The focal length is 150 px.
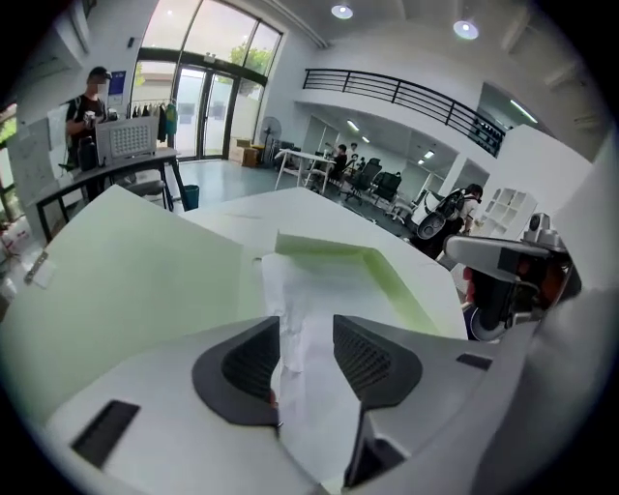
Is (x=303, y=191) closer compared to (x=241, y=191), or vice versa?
(x=303, y=191)

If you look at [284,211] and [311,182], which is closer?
[284,211]

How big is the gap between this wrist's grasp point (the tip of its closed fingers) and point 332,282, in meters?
0.15

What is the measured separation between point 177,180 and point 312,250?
1413mm

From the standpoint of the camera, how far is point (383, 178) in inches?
145.29

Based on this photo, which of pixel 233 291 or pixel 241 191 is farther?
pixel 241 191

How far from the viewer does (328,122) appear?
5.72m

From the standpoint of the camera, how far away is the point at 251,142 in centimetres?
432.6

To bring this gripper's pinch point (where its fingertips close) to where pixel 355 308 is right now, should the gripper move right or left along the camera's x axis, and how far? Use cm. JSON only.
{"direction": "right", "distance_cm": 7.0}

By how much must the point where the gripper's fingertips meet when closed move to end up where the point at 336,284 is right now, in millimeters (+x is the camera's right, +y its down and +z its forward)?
(42, 18, 140)

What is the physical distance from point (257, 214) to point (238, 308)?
0.25 m

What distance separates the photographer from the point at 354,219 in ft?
1.72

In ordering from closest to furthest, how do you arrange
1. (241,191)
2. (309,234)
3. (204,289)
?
(204,289) → (309,234) → (241,191)

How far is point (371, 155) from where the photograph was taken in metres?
5.92

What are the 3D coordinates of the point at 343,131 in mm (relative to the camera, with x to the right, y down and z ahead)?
(1754, -5470, 6014)

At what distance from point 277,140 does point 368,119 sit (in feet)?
10.45

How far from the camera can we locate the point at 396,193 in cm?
351.8

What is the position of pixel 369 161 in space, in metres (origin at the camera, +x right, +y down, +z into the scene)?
(1.587, -2.107, 3.301)

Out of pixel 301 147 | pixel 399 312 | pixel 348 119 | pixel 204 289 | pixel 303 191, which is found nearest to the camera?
pixel 204 289

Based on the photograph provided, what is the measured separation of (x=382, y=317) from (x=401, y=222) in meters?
4.40

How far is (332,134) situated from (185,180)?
22.377ft

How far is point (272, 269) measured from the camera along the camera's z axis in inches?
9.42

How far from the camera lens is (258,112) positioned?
12.355 ft

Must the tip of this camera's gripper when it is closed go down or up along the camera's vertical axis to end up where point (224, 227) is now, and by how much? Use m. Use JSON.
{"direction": "up", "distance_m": 0.089}

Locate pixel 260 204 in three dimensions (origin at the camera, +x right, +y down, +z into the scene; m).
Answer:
(-0.136, -0.116, 0.407)

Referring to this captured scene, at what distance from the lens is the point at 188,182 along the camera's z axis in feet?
7.51

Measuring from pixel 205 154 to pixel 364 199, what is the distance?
5.00 m
